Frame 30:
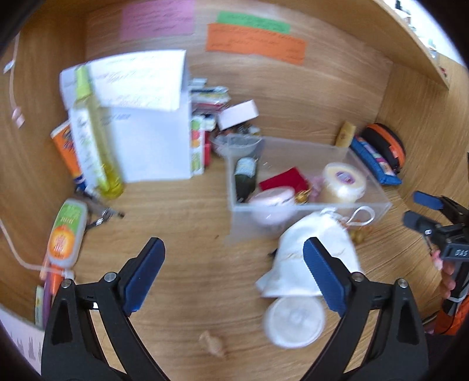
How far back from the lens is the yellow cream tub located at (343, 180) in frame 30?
It's about 8.1 in away.
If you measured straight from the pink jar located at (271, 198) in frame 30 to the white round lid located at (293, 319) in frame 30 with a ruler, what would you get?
Straight line: 5.6 in.
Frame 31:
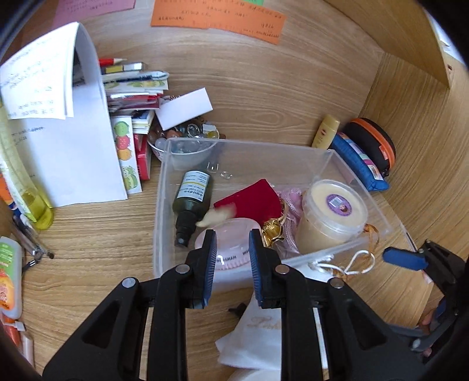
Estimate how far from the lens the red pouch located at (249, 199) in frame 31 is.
It's 8.8 in away.
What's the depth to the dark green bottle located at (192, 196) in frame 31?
About 7.2 in from the camera.
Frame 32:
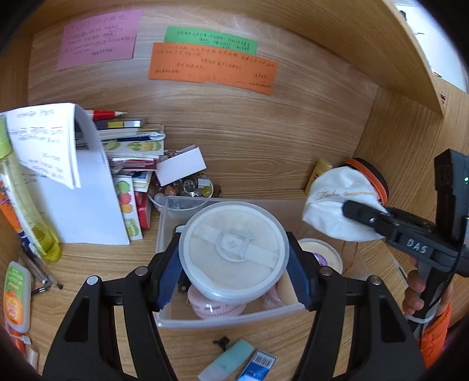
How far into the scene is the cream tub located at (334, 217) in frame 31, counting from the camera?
Roughly 5.4 in.
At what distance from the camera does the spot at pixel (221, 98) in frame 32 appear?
10.7 in or so.
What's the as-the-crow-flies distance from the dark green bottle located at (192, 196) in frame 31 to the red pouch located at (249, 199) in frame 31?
About 3.0 in, straight-line.
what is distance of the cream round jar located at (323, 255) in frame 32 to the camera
6.7 in from the camera.
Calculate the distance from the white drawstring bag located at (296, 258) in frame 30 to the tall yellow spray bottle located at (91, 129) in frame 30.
That's roughly 11.6 in.
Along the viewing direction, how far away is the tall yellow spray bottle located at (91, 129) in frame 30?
Roughly 6.9 in.
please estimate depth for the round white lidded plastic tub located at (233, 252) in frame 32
It's roughly 3.7 in from the lens.
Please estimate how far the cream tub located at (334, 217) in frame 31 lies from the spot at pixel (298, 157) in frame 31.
Around 5.6 in, point to point.
